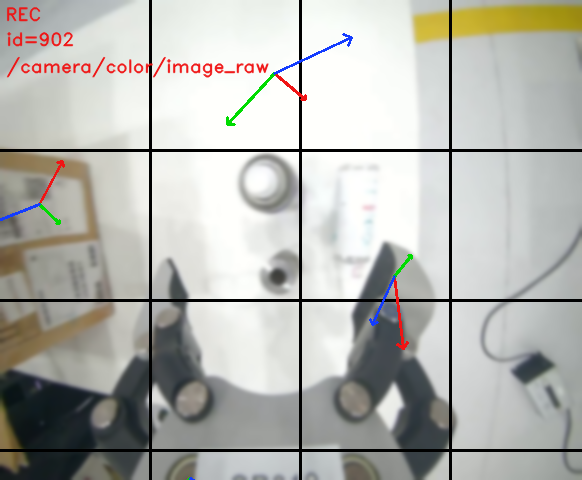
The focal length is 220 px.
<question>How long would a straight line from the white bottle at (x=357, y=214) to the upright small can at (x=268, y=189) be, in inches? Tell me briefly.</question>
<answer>3.9 inches</answer>
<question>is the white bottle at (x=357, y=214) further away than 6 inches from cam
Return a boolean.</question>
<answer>True</answer>
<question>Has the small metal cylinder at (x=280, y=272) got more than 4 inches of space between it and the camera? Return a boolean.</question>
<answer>True</answer>
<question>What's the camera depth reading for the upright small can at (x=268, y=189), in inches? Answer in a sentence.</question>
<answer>It's 5.8 inches away.</answer>
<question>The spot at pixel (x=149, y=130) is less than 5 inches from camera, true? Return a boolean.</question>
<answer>False</answer>
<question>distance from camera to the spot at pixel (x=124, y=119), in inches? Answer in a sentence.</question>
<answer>It's 11.1 inches away.</answer>
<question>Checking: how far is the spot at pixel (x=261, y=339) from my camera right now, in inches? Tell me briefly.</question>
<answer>Somewhere near 11.5 inches.</answer>
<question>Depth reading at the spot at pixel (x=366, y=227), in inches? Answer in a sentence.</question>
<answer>It's roughly 8.2 inches from the lens.</answer>
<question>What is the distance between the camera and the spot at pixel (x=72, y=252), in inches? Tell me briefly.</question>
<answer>11.1 inches.</answer>
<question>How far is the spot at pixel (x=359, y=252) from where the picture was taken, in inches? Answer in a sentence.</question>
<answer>It's 8.3 inches away.</answer>
